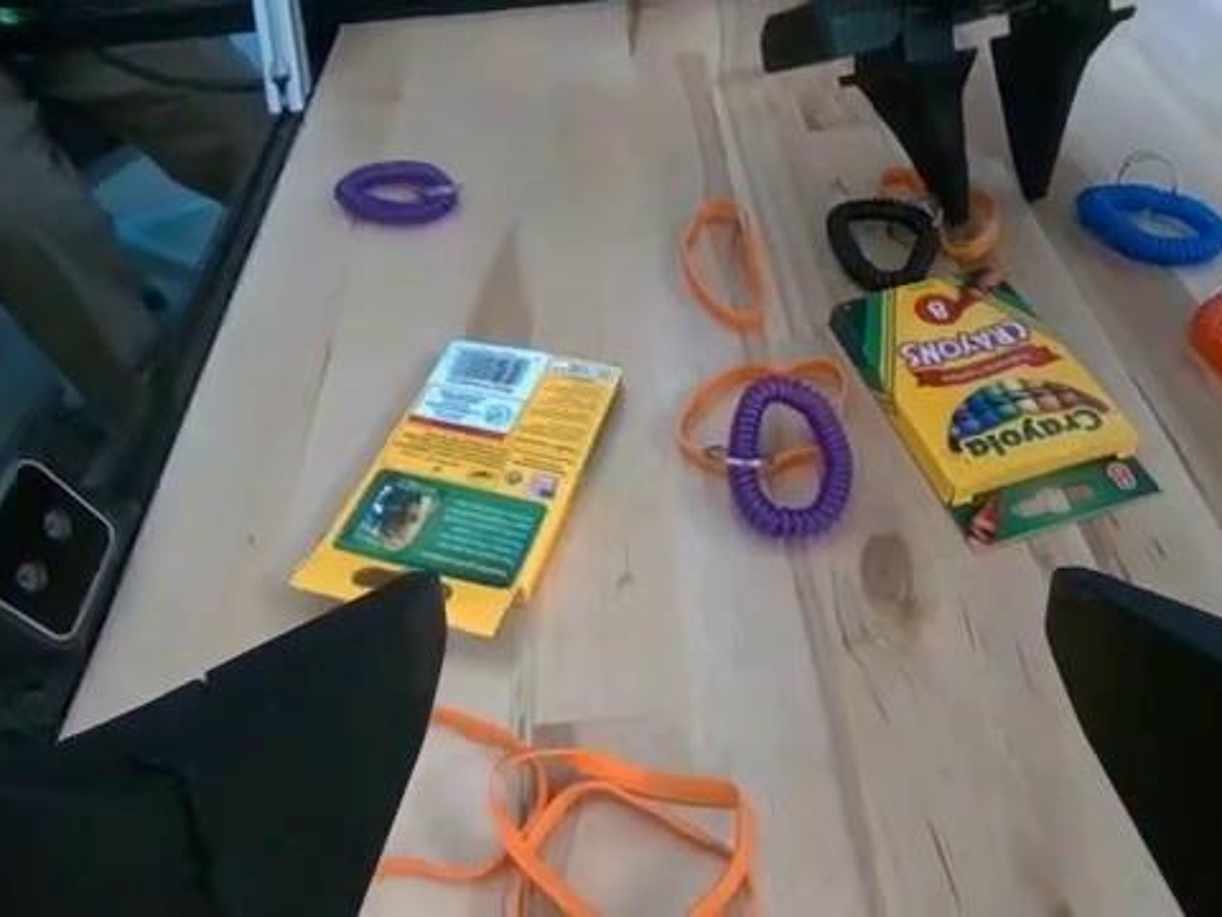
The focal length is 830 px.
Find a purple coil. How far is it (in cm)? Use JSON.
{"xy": [780, 520], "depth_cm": 26.5}
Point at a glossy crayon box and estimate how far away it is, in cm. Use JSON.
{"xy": [1001, 408], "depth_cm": 28.5}
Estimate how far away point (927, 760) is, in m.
0.222
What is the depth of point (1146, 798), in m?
0.088
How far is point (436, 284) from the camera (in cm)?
36.0
